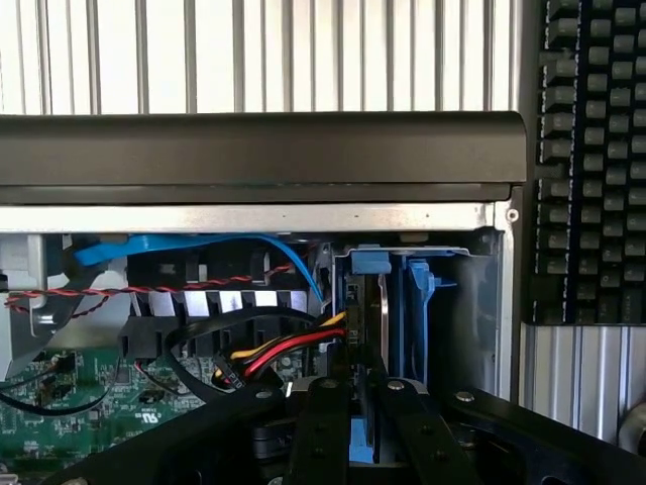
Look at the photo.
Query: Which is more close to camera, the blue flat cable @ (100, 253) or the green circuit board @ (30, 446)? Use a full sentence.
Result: Comparing the blue flat cable @ (100, 253) and the green circuit board @ (30, 446), the smaller distance from the camera belongs to the blue flat cable.
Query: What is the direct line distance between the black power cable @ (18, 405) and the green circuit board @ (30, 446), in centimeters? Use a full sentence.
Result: Measured in 3D, the distance from the black power cable @ (18, 405) to the green circuit board @ (30, 446) is 4.9 cm.
